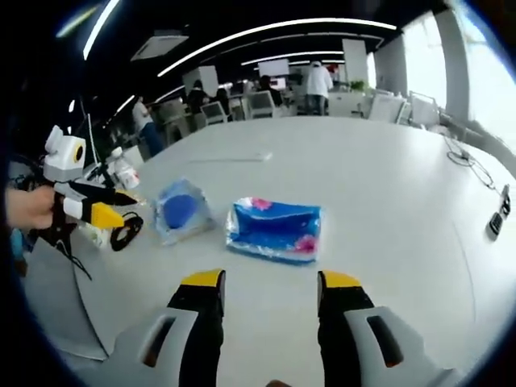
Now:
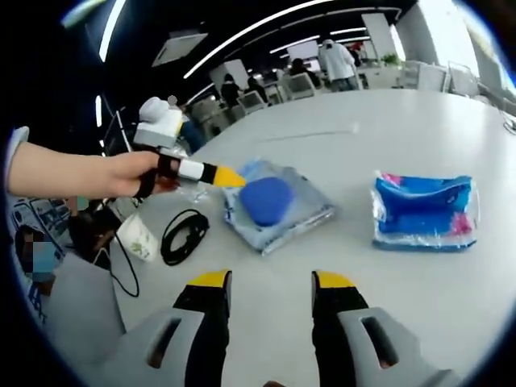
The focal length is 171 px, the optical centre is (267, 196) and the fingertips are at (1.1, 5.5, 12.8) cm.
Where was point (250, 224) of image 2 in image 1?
[165, 226]
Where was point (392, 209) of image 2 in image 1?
[246, 225]
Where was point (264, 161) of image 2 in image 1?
[186, 181]
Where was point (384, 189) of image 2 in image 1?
[239, 211]
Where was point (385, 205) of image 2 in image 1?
[240, 222]
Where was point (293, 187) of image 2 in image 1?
[196, 203]
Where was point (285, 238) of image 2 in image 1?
[178, 238]
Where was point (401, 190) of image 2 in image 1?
[252, 213]
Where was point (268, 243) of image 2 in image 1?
[169, 239]
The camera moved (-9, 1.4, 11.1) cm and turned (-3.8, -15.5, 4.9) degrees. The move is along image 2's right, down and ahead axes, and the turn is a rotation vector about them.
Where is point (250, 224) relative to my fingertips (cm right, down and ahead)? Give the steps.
Same point in image 1: (165, 226)
Lens distortion: too large to triangulate
Depth by eye ≈ 22.6 cm
Right of the camera = (x − centre x) × depth / focal length = (250 − 267) × 22.6 / 171 = -2.2 cm
Down from the camera = (y − centre y) × depth / focal length = (224 − 196) × 22.6 / 171 = 3.7 cm
From the fingertips = (right, down, depth) − fingertips = (-2.2, 3.7, 22.6) − (1.1, 5.5, 12.8) = (-3.3, -1.8, 9.8) cm
Between the fingers? no
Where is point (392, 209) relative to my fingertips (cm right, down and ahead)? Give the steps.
Same point in image 1: (246, 225)
Lens distortion: too large to triangulate
Depth by eye ≈ 14.2 cm
Right of the camera ≈ 12.9 cm
Down from the camera ≈ 1.3 cm
From the fingertips = (right, down, depth) − fingertips = (12.9, 1.3, 14.2) − (1.1, 5.5, 12.8) = (11.8, -4.2, 1.4) cm
Between the fingers? no
